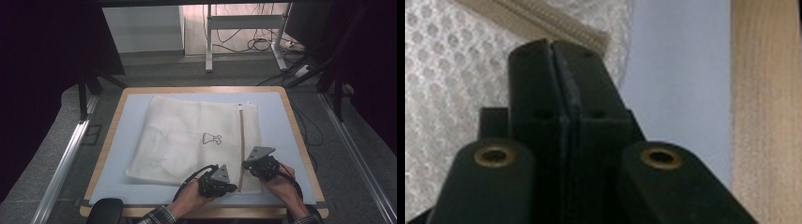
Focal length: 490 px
how far past pixel (x=666, y=195) is pixel (x=771, y=119), depth-wise
A: 31.0 cm
B: 8.7 cm
C: 16.5 cm
D: 58.5 cm

B

Which one's further back, pixel (x=760, y=0) or pixel (x=652, y=83)?
A: pixel (x=760, y=0)
B: pixel (x=652, y=83)

A

Is the camera more than 3.5 cm away from pixel (x=565, y=202)?
A: Yes
B: No

A

